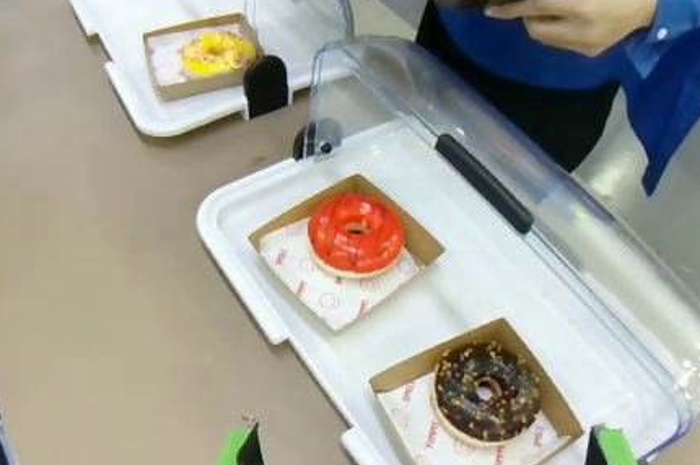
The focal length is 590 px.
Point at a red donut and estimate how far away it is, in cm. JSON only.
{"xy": [355, 233], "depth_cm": 55.5}
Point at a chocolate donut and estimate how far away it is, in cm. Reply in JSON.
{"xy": [474, 368], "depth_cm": 49.5}
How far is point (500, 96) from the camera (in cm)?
82.4
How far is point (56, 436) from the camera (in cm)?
42.9
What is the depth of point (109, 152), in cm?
60.5
